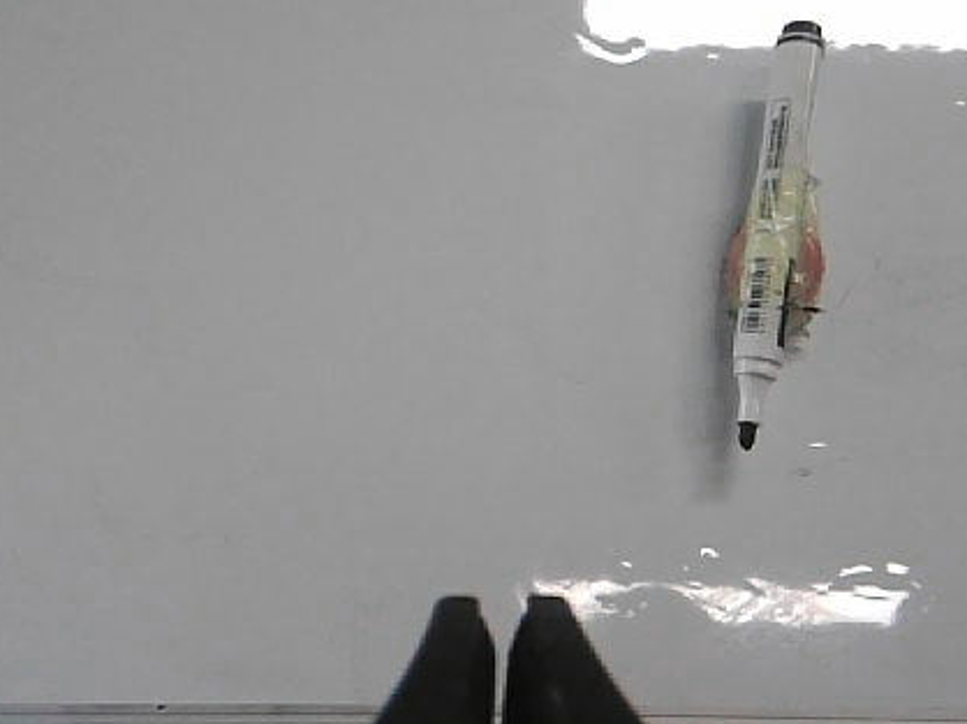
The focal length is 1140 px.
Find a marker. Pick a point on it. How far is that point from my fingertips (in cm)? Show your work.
Where the fingertips would meet: at (499, 678), depth: about 11.6 cm
Marker: at (776, 283), depth: about 33.4 cm
Forward = object depth - fingertip depth = 33.4 - 11.6 = 21.8 cm
Right of the fingertips: about 8.0 cm
Down from the fingertips: about -5.4 cm
Distance = sqrt(forward^2 + right^2 + down^2) = sqrt(21.8^2 + 8.0^2 + (-5.4)^2) = 23.8 cm
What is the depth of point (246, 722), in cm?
31.8
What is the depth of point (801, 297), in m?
0.34
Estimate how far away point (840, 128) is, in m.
0.38
